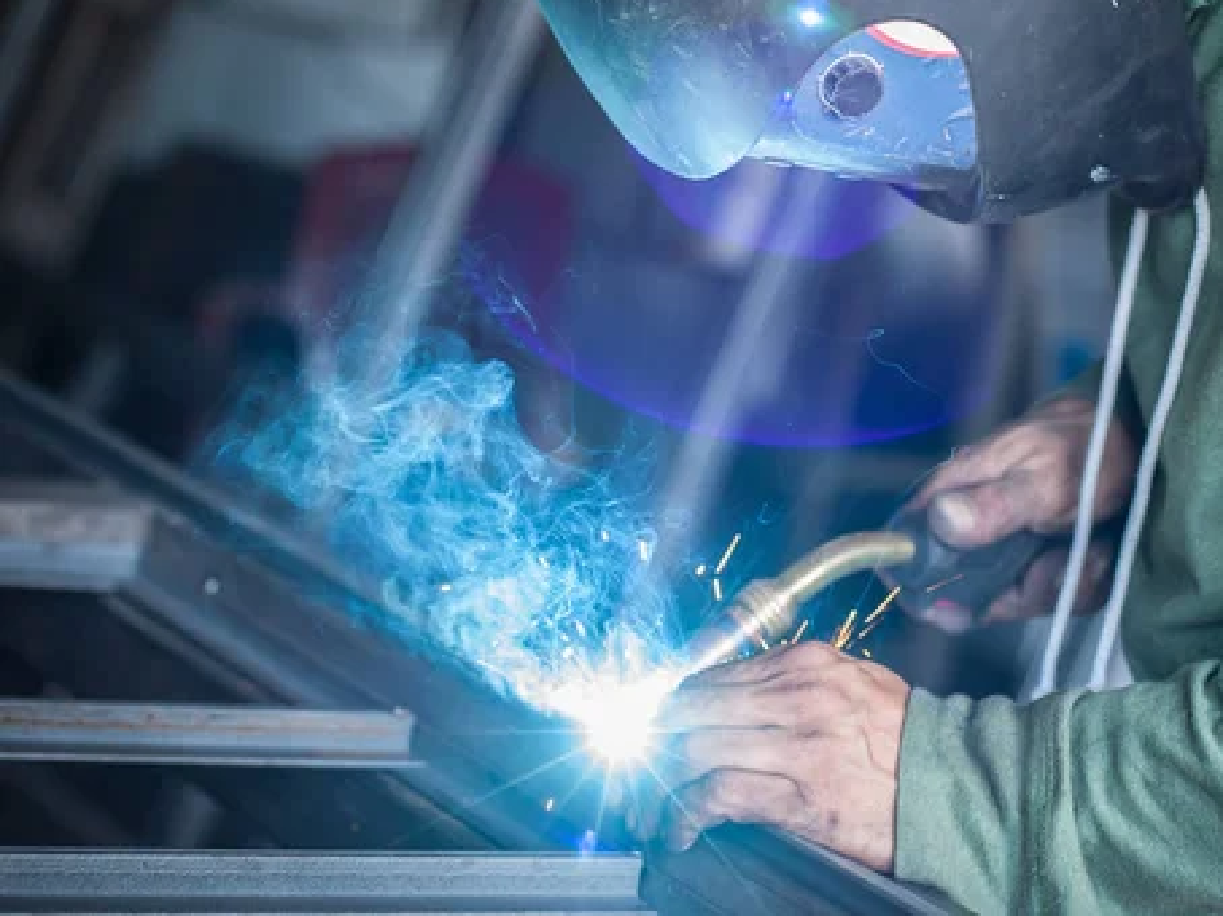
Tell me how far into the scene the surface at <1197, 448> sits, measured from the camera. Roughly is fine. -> Its depth is about 42 inches.
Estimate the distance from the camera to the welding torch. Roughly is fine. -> It's roughly 46 inches from the lens.
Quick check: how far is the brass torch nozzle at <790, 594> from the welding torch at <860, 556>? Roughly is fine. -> Just about 3 inches.
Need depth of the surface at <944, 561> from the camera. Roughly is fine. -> Around 49 inches.
